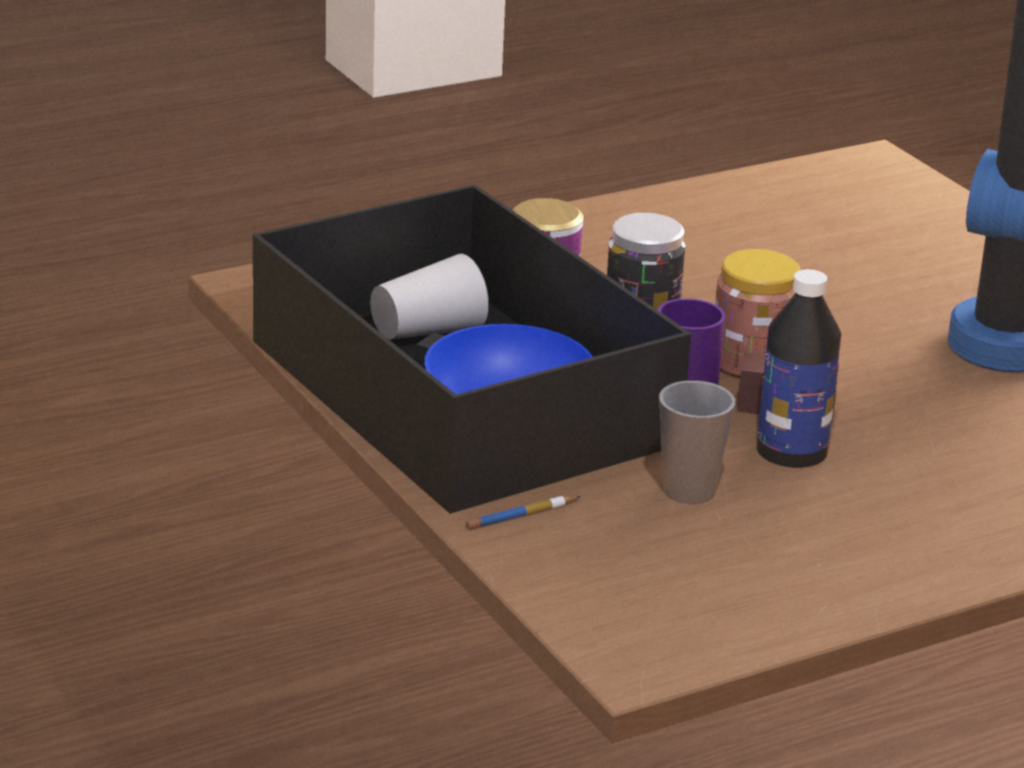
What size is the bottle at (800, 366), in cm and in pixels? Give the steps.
Physical size: about 19.1 cm
Edge pixels: (790, 467), (811, 270)
Size in the image = sqrt((811 - 790)^2 + (467 - 270)^2) = 198 px
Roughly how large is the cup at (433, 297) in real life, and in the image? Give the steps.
Physical size: about 11.8 cm
Edge pixels: (371, 311), (485, 286)
Size in the image = sqrt((485 - 371)^2 + (311 - 286)^2) = 117 px
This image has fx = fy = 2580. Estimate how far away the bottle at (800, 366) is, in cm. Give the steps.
Distance from the camera = focal length * physical size / size in the image = 2580 * 19.1 / 198 = 248.9 cm
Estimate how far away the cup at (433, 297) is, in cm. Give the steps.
Distance from the camera = focal length * physical size / size in the image = 2580 * 11.8 / 117 = 260.2 cm
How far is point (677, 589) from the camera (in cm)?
223.6
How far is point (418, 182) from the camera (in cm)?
486.4
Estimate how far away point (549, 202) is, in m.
2.67
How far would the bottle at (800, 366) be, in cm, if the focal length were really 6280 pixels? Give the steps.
Distance from the camera = focal length * physical size / size in the image = 6280 * 19.1 / 198 = 605.8 cm
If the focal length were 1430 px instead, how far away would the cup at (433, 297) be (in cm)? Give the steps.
Distance from the camera = focal length * physical size / size in the image = 1430 * 11.8 / 117 = 144.2 cm
